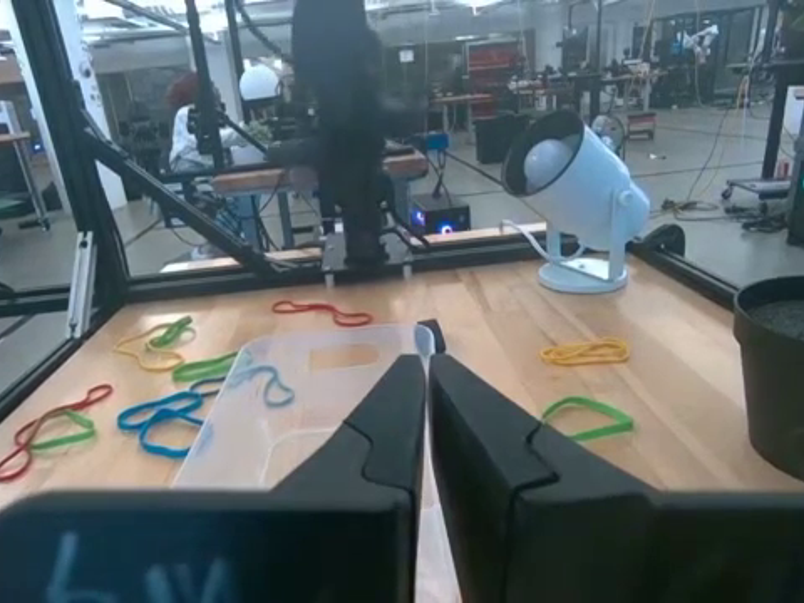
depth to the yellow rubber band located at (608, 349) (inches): 20.1
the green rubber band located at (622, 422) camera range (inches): 15.7
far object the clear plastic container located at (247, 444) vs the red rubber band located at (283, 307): red rubber band
